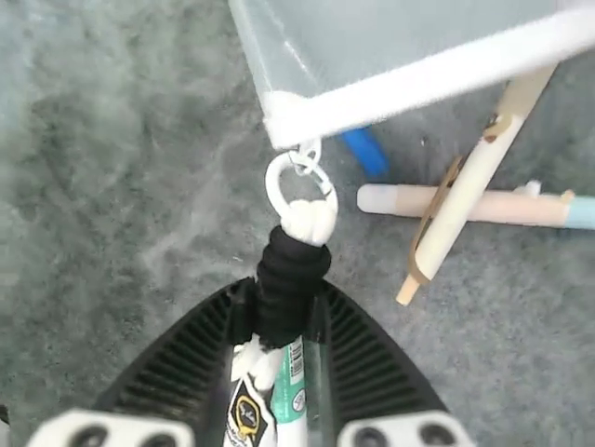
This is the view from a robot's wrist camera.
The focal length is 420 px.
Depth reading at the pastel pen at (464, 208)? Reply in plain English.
The estimated depth of the pastel pen at (464, 208) from the camera is 15.8 centimeters.

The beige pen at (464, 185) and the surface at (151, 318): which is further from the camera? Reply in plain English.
Of the beige pen at (464, 185) and the surface at (151, 318), the more remote from the camera is the surface at (151, 318).

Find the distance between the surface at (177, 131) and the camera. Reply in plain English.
The camera sees the surface at (177, 131) at a depth of 16.7 centimeters.

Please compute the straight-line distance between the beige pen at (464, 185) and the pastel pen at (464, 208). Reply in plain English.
The distance from the beige pen at (464, 185) to the pastel pen at (464, 208) is 0.8 centimeters.

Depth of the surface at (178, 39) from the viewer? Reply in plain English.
The camera sees the surface at (178, 39) at a depth of 15.8 centimeters.

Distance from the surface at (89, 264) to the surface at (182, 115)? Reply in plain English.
The distance of the surface at (182, 115) from the surface at (89, 264) is about 7.8 centimeters.

